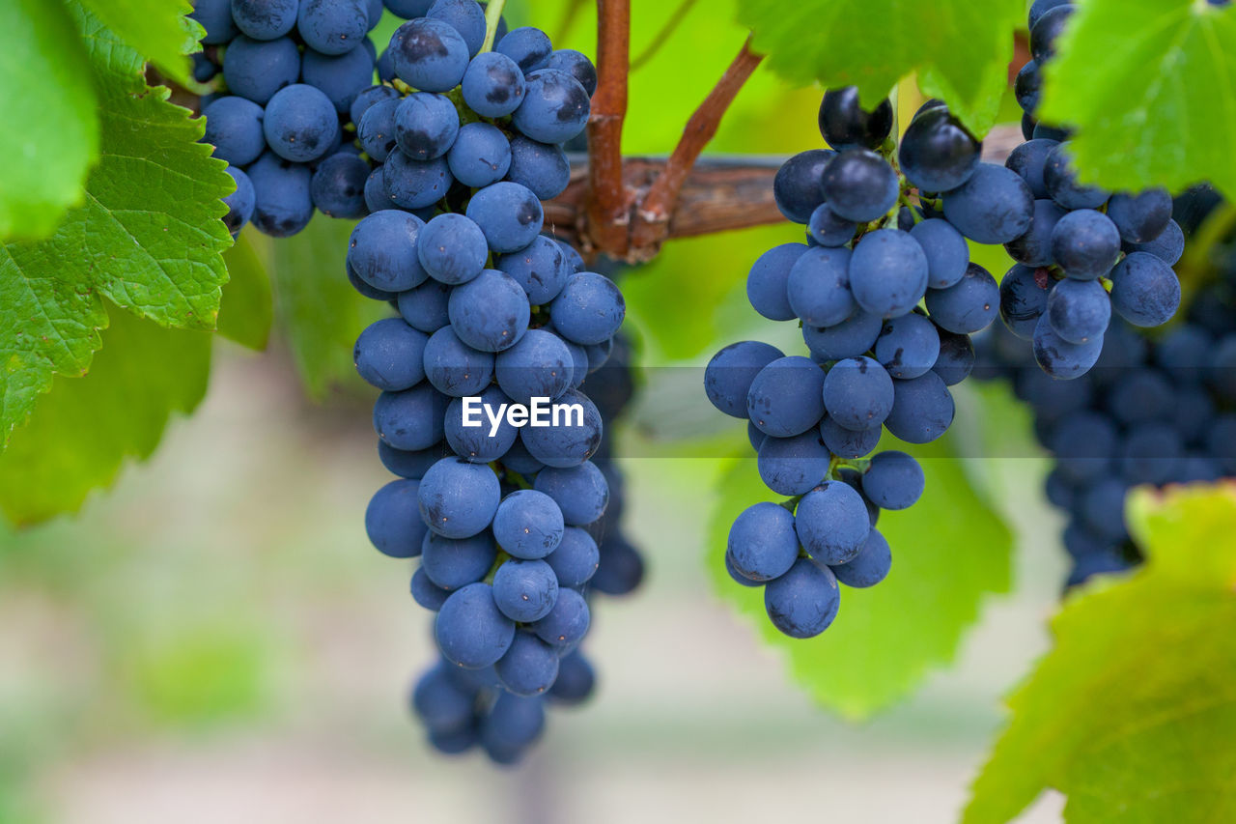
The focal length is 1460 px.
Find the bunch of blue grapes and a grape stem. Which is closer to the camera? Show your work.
Bunch of blue grapes: at (495, 359), depth ≈ 28.1 cm
Grape stem: at (688, 151), depth ≈ 32.6 cm
Comparison: 28.1 < 32.6
Closer: bunch of blue grapes
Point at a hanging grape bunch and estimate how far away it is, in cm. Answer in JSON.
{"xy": [856, 345], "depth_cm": 27.0}
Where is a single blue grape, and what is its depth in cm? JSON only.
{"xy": [990, 206], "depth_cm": 26.5}
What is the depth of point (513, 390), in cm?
27.8
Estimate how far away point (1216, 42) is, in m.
0.25
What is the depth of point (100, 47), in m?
0.28
